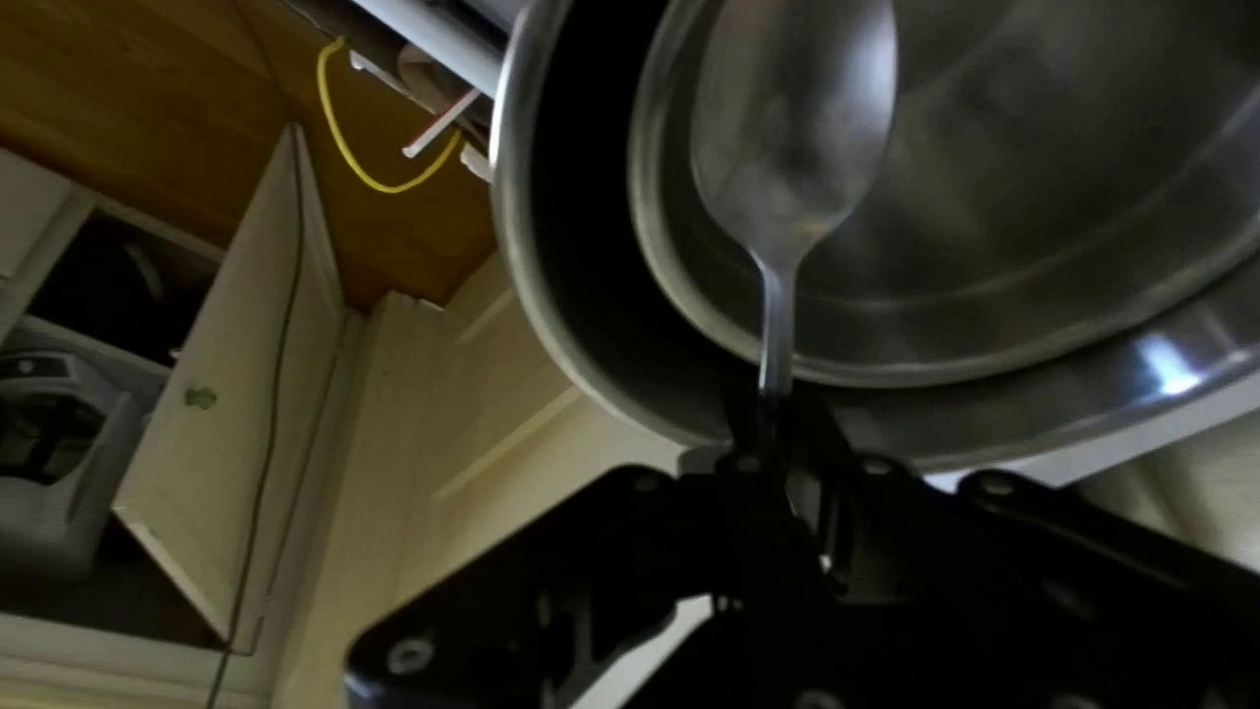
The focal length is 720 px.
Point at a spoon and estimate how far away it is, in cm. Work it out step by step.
Pixel: (792, 129)
Endpoints: (698, 190), (858, 204)
Size in pixels = √((858 - 698)² + (204 - 190)²) = 161 px
True size ≈ 3.6 cm
Depth = focal length × true size / size in pixels = 720 × 3.6 / 161 = 16.1 cm
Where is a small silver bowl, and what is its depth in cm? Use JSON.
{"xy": [993, 266], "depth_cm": 22.7}
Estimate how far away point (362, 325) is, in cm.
154.9
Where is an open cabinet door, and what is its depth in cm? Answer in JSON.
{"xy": [232, 395], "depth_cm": 92.3}
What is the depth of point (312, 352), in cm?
128.8
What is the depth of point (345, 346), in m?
1.483
